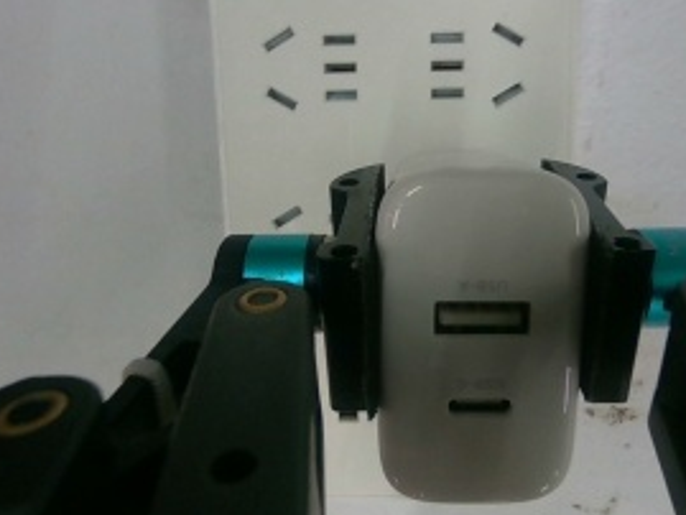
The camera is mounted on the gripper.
Depth comparison between the spot at (x=473, y=85) and the spot at (x=641, y=498): which is farther?
=> the spot at (x=641, y=498)
Distance of the spot at (x=437, y=495) from camera < 0.054 m? Yes or no?
=> no
Work out which of the spot at (x=141, y=230) and the spot at (x=590, y=297) is closer to the camera.
=> the spot at (x=590, y=297)
Check: the spot at (x=422, y=437) nearer than 0.06 m to camera? Yes or no?
=> no
